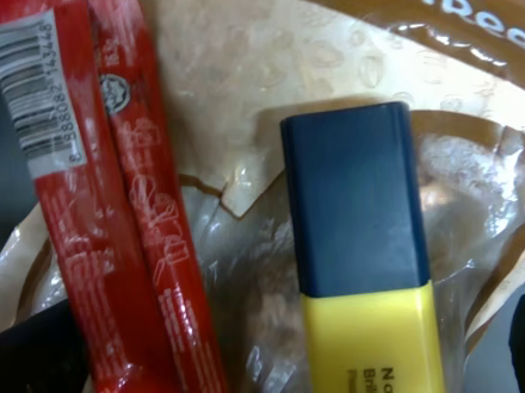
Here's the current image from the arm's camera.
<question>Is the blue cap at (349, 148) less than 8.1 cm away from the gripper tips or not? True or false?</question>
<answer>True.</answer>
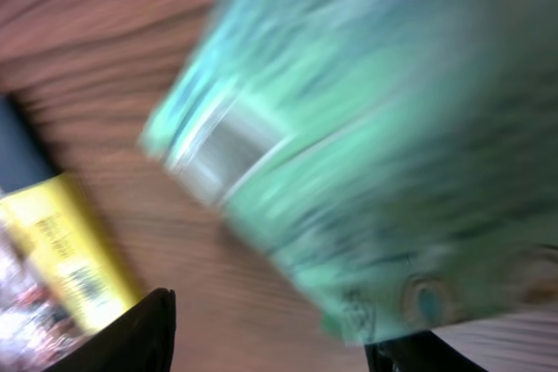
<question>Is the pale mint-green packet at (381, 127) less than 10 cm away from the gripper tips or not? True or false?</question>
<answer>True.</answer>
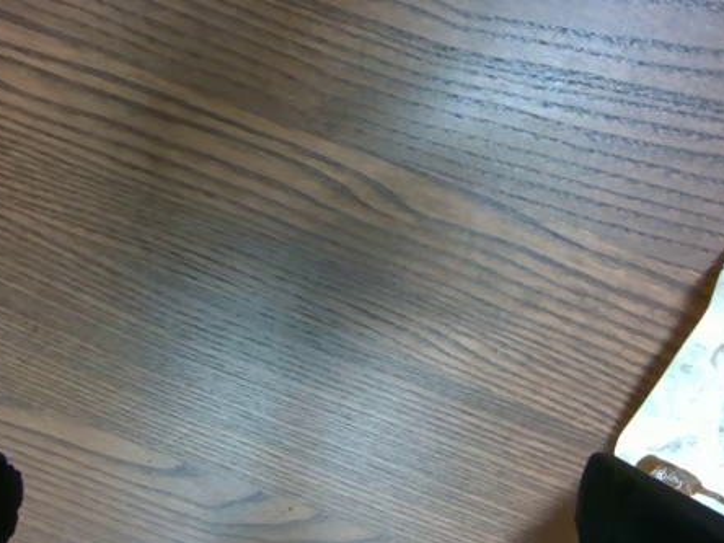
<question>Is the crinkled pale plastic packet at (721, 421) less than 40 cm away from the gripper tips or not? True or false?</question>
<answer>True.</answer>
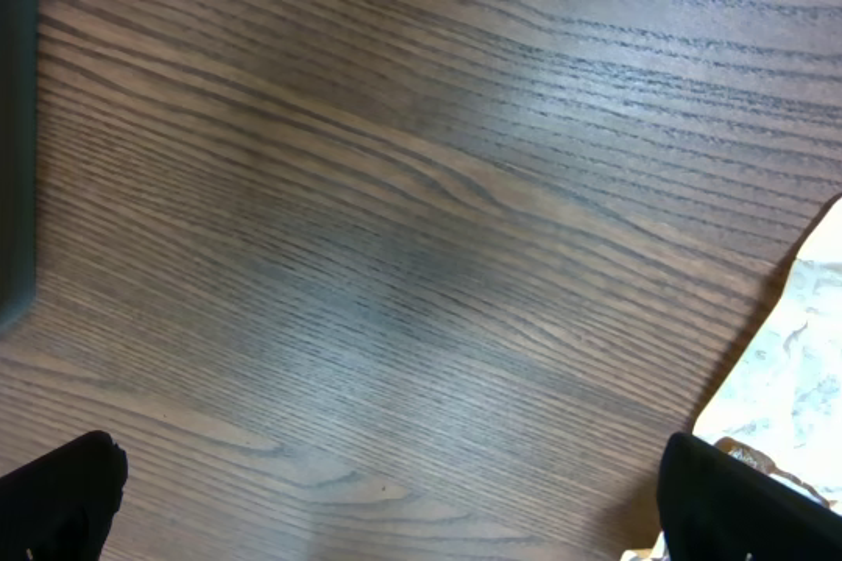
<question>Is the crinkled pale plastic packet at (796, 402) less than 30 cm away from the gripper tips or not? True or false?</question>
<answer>True.</answer>
